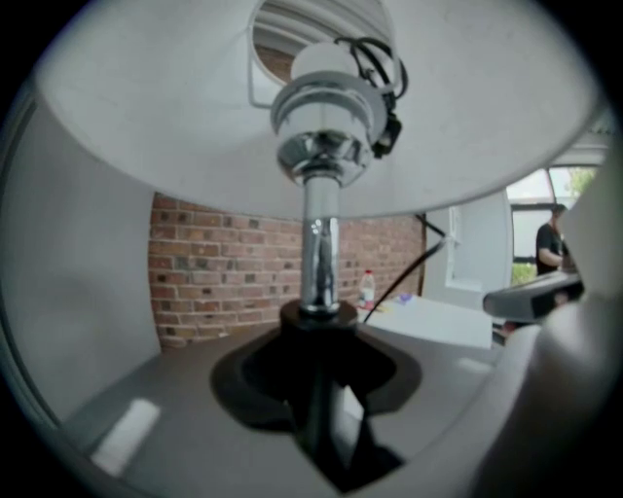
Out of the surface at <274, 308> and the polished chrome stem near <320, 263>, the one further from the camera is the surface at <274, 308>.
The surface at <387, 259> and the surface at <305, 231> differ in depth, and the closer of them is the surface at <305, 231>.
From the camera's viewpoint, the closer of the black collar near <318, 312> and the surface at <377, 300> is the black collar near <318, 312>.
The vector from the surface at <391, 339> to the black collar near <318, 312> has a length of 4.1 cm.
From the viewpoint, the surface at <391, 339> is farther than the surface at <224, 369> by approximately 2.2 cm.
The distance from the camera to the surface at <208, 273> is 50.7 cm.
